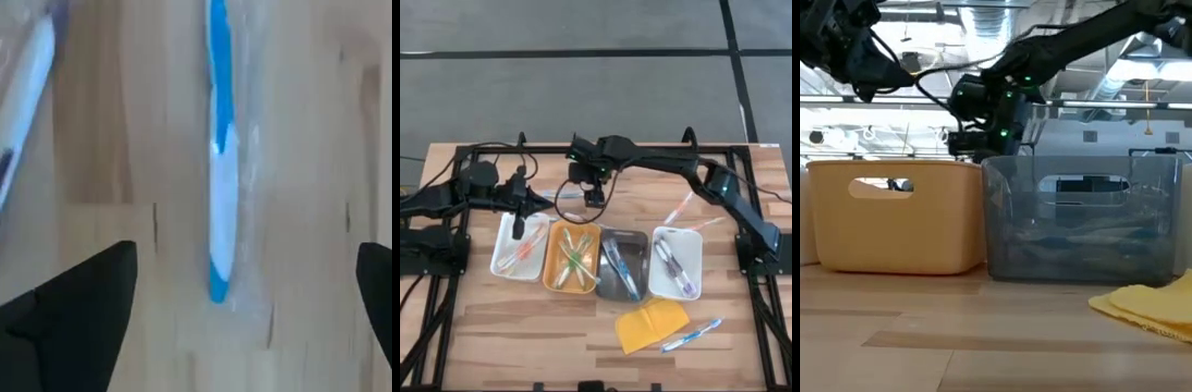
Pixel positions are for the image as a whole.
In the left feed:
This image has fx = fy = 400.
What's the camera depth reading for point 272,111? Maybe 0.159 meters.
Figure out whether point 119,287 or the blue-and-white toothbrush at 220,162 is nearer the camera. Point 119,287 is in front.
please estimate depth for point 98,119 0.157 meters from the camera.
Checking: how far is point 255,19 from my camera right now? Close to 0.156 meters.
